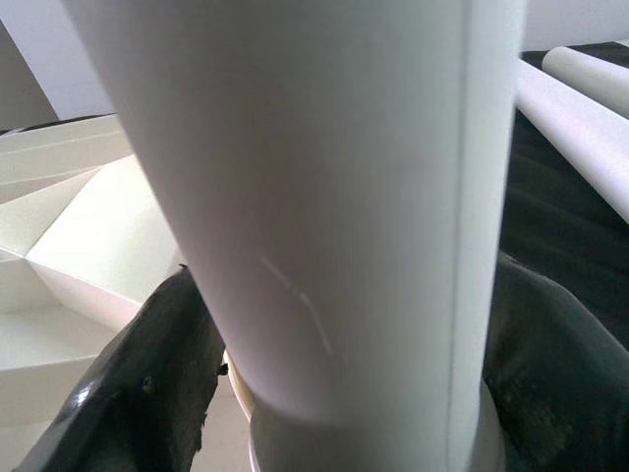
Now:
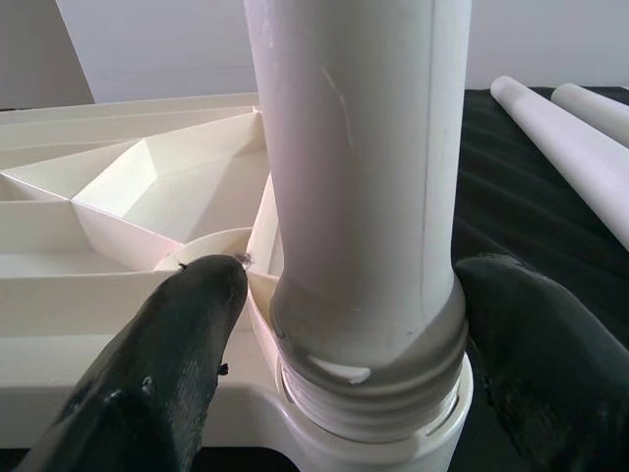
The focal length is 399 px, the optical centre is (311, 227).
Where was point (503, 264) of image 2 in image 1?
on the gripper
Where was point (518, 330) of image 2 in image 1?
on the gripper
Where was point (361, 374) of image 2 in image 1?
out of view
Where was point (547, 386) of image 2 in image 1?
on the gripper
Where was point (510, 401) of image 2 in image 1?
on the gripper
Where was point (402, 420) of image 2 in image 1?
out of view
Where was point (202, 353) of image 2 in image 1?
on the gripper
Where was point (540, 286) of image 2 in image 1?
on the gripper
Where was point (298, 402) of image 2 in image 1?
out of view
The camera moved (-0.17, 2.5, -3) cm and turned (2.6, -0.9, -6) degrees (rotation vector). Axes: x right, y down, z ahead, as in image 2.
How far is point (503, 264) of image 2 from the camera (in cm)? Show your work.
In image 1: it moves with the camera, so can't triangulate
Estimated depth ≈ 7.8 cm
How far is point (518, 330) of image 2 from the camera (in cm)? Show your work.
In image 1: it moves with the camera, so can't triangulate
Estimated depth ≈ 6.9 cm
